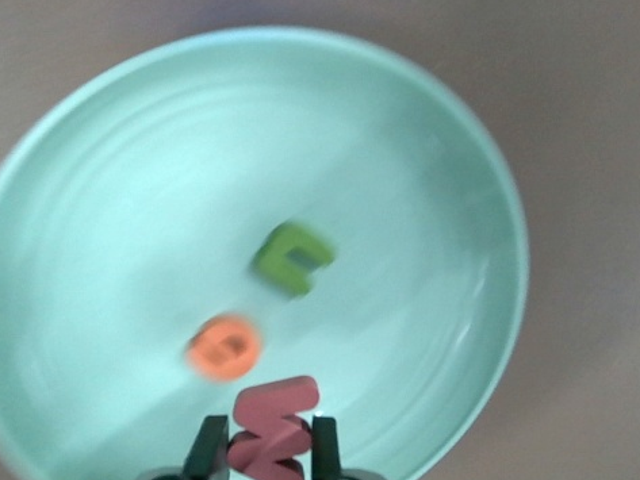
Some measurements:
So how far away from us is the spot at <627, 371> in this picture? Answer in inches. I'd say 10.8 inches.
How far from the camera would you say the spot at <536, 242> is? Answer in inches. Roughly 9.2 inches from the viewpoint.
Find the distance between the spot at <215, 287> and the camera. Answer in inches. The spot at <215, 287> sits about 7.7 inches away.
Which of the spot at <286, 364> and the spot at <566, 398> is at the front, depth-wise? The spot at <286, 364> sits closer.
